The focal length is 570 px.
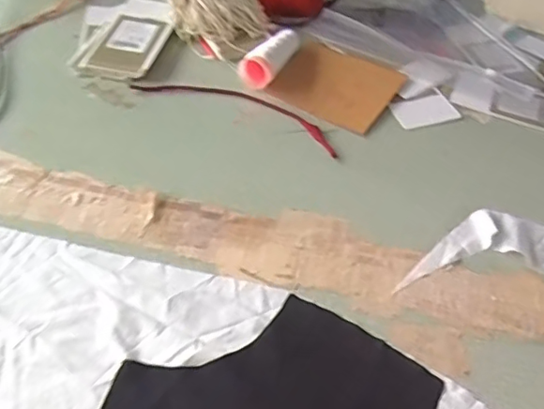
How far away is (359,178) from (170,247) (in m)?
0.224

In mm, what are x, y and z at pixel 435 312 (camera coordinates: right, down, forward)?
(150, 100, 519)

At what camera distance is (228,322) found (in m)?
0.499

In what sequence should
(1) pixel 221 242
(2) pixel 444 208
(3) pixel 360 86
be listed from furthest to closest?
1. (3) pixel 360 86
2. (2) pixel 444 208
3. (1) pixel 221 242

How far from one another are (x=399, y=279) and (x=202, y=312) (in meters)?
0.188

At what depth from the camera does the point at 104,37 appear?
0.726 meters

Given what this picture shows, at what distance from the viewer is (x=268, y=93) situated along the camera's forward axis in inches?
27.63

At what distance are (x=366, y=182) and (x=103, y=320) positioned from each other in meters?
0.312

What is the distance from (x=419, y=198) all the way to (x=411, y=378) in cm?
21.9

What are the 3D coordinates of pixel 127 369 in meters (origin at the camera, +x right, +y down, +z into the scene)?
(-0.119, 0.135, 0.462)

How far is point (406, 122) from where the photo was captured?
2.256 ft

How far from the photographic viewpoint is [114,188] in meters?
0.585

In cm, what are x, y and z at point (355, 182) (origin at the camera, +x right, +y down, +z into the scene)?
(9.2, -2.4, 62.4)

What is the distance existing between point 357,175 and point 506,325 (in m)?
0.218

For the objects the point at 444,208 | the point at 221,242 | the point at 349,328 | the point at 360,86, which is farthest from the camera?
the point at 360,86

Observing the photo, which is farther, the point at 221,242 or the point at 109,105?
the point at 109,105

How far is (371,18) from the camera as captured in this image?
31.05 inches

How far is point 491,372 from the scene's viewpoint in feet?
1.598

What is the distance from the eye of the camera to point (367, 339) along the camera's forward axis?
1.633 feet

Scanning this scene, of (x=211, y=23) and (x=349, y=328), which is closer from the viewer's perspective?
(x=349, y=328)

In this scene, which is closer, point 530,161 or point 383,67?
point 530,161

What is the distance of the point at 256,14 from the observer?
75.7cm

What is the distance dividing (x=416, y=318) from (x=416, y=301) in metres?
0.018
